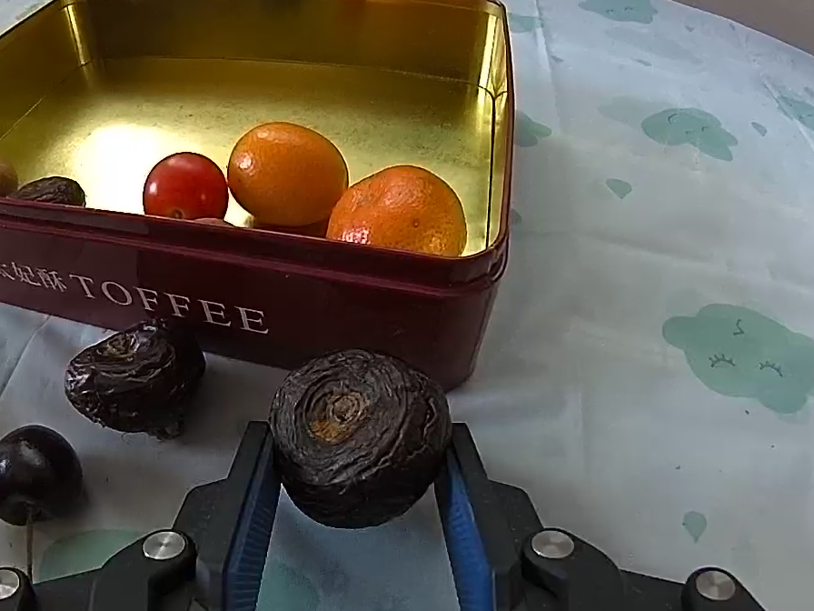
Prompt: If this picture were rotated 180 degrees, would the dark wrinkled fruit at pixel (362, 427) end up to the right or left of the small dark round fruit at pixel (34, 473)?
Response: Left

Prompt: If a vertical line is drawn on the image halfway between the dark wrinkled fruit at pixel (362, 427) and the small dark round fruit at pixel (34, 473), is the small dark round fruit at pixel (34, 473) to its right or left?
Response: Left

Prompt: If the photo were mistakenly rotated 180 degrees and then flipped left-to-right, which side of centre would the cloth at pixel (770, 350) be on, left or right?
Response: Right

